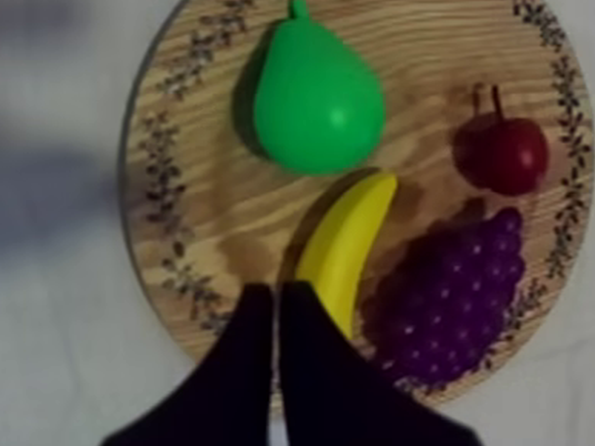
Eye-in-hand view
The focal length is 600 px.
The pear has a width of 0.07 m.
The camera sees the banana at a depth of 0.33 m.
